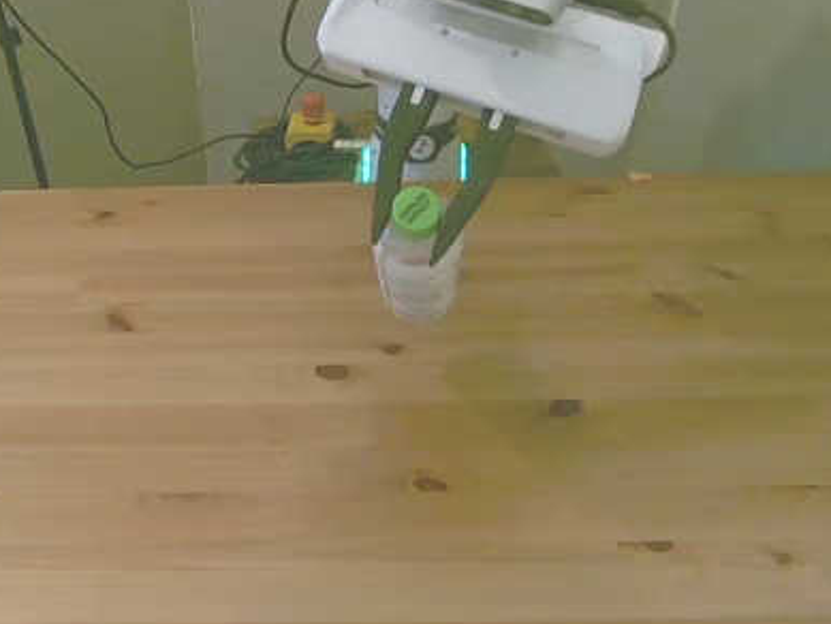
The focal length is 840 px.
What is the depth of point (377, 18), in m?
0.527
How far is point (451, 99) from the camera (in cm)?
53.7
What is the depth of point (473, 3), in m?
0.516
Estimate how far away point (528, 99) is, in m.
0.497
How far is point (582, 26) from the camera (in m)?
0.497
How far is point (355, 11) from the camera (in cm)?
53.1
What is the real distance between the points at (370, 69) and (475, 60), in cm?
7.5
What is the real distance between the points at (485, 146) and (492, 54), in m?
0.056
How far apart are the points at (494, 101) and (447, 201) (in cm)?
6.7
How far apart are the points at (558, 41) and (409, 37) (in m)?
0.089
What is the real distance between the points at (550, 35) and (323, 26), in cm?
13.9
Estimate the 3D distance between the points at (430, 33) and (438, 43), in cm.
0.9
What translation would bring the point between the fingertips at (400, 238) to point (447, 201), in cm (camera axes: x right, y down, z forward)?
2.7, -2.2, -1.4
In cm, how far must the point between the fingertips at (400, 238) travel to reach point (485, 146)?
7.6
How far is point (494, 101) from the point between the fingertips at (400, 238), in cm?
10.0
